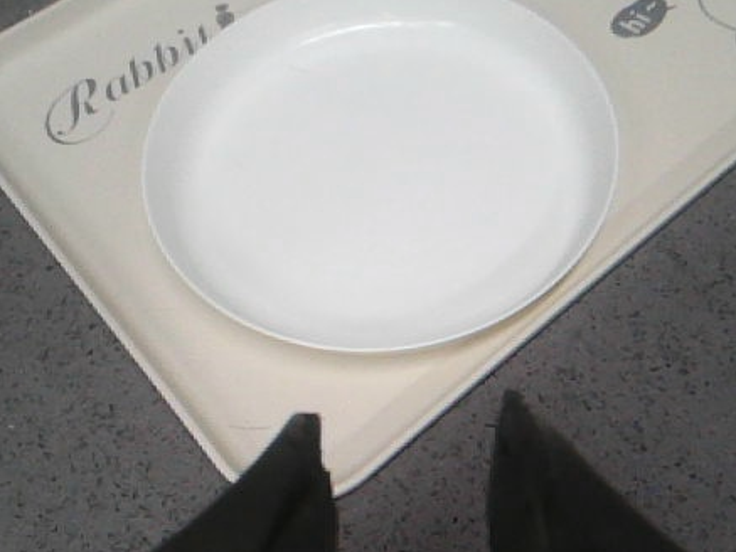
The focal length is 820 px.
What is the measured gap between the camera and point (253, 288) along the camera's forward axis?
31.2 centimetres

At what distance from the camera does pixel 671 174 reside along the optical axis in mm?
324

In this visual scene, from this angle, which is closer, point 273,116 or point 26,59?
point 273,116

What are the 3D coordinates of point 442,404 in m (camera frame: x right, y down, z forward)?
(0.025, 0.044, 0.279)

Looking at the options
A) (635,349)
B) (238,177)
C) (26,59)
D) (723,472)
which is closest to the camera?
(723,472)

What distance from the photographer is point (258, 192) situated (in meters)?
0.337

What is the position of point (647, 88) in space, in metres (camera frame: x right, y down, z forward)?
(0.120, -0.080, 0.349)

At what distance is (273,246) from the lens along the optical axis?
0.323 metres

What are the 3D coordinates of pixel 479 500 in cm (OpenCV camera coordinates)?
(3.6, 7.3, 26.7)

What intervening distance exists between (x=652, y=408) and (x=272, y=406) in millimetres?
131

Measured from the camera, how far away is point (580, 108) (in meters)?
0.330

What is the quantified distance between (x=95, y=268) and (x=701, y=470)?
0.233m

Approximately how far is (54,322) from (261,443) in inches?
3.83

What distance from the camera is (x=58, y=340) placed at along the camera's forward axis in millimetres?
316

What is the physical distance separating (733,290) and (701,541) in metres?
0.094

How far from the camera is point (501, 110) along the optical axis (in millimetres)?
347

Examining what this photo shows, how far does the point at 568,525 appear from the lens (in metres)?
0.087

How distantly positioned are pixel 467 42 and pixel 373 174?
7.9 centimetres

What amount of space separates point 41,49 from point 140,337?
16.6 cm

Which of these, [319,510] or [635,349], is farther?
[635,349]

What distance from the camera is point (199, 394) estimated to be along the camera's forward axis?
29.6cm

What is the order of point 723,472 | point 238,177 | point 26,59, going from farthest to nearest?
point 26,59 > point 238,177 > point 723,472

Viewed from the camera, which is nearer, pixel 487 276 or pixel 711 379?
pixel 711 379
